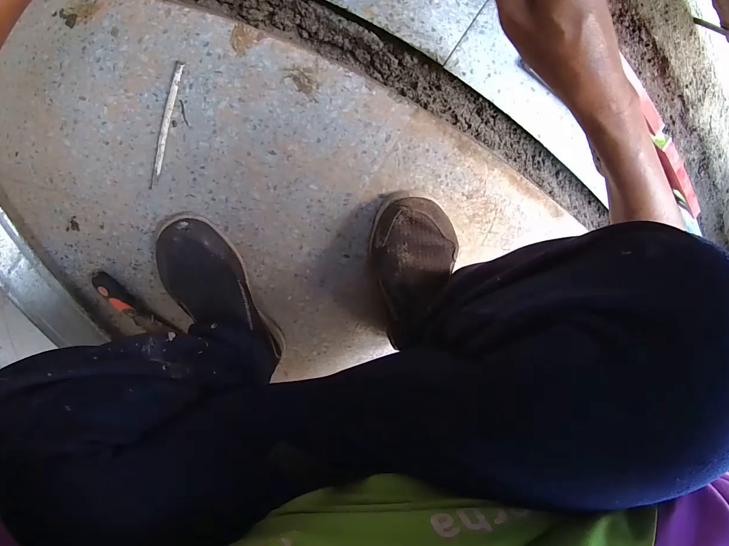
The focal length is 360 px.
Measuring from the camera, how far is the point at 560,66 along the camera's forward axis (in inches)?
6.38

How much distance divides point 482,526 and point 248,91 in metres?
0.399

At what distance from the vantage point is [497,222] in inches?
18.83

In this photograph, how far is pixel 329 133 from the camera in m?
0.355

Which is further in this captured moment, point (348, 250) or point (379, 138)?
point (348, 250)

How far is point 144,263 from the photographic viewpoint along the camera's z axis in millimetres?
401

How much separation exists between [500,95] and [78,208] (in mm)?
518

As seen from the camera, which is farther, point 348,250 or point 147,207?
point 348,250

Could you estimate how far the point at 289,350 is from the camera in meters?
0.562

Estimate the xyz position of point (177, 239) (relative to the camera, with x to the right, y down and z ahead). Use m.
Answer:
(-0.203, -0.038, 0.355)

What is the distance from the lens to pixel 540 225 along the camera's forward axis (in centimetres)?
49.1

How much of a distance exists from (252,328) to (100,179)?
0.840 ft

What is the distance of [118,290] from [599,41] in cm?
55.4

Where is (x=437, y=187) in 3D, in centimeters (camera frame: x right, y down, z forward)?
(8.9, -10.4, 42.4)

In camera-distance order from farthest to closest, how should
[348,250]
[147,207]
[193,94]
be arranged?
[348,250] > [147,207] > [193,94]

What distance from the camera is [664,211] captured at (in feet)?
0.653

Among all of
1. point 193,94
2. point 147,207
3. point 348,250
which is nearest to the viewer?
point 193,94

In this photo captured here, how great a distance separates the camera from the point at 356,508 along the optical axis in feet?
0.694

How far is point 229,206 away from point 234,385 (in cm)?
19.8

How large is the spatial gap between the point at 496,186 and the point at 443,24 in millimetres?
215

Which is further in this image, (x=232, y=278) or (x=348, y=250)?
(x=348, y=250)

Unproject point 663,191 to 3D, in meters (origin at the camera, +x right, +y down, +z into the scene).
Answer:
(0.223, -0.062, 0.196)

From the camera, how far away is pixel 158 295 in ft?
1.441
